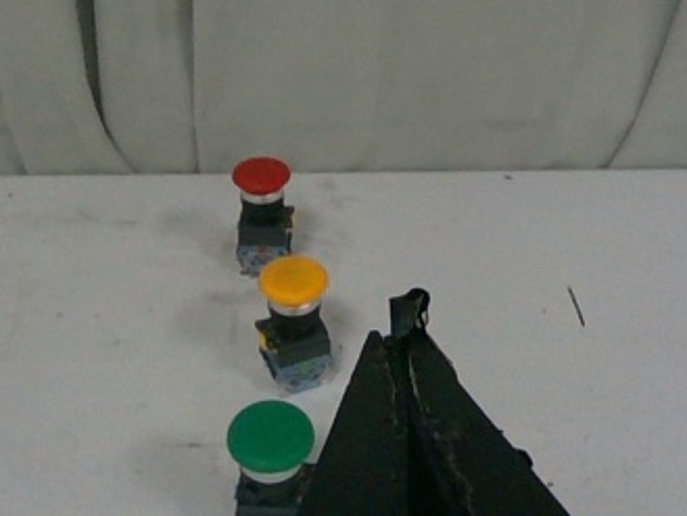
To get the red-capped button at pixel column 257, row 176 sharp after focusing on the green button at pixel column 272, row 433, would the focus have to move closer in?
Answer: no
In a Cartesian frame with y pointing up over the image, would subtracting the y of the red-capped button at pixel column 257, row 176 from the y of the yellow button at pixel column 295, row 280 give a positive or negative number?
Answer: negative
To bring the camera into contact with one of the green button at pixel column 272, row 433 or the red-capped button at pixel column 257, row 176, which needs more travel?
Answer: the red-capped button
